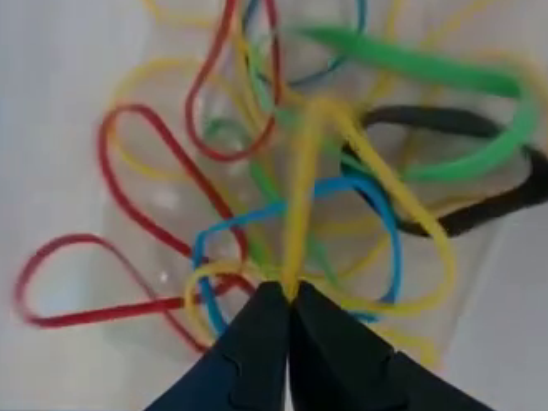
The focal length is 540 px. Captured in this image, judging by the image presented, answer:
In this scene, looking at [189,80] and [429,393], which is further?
[189,80]

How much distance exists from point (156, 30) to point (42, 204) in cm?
6.6

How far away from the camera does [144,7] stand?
0.508 ft

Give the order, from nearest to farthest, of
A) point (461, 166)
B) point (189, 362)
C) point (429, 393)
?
point (429, 393) < point (461, 166) < point (189, 362)

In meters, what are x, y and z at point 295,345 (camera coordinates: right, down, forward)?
(0.003, 0.020, 0.077)

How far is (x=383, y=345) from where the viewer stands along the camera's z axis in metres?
0.078

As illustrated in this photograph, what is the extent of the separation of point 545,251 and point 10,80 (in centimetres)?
16.8

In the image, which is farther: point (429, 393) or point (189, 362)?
point (189, 362)

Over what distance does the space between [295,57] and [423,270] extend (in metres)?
0.072

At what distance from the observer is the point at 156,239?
0.548 ft

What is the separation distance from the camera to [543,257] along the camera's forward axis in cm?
15.8

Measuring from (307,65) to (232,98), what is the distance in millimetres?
23

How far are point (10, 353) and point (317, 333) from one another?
14.3cm

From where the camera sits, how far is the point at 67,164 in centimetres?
16.6

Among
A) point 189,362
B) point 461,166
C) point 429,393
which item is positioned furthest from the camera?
point 189,362

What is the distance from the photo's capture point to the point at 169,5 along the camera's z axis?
0.505 feet

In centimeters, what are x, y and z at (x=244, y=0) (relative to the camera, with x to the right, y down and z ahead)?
(-0.9, -5.7, 15.1)

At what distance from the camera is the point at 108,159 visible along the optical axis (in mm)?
164

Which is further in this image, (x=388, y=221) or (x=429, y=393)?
(x=388, y=221)

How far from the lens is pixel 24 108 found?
16.4 cm

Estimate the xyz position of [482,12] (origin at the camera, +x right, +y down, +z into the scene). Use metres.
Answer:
(0.055, -0.052, 0.148)

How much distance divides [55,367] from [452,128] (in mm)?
149

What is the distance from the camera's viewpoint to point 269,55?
0.499 feet
